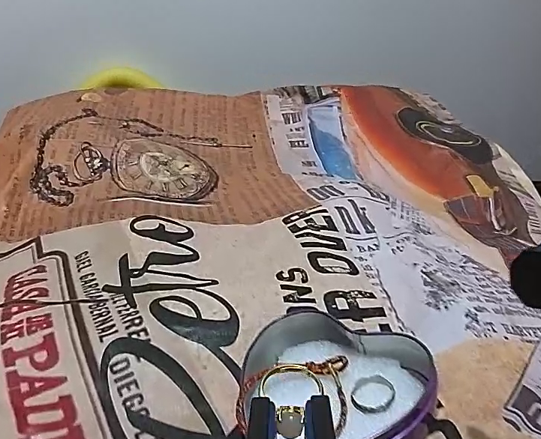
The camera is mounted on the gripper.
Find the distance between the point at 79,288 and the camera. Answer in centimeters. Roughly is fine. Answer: 33 centimeters.
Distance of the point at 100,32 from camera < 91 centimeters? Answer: No.
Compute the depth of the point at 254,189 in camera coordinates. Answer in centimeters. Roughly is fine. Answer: 55 centimeters.
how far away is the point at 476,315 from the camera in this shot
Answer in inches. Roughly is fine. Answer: 11 inches.
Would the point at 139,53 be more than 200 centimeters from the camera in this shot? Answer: No.
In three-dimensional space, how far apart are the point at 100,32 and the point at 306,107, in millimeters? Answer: 786 millimeters.
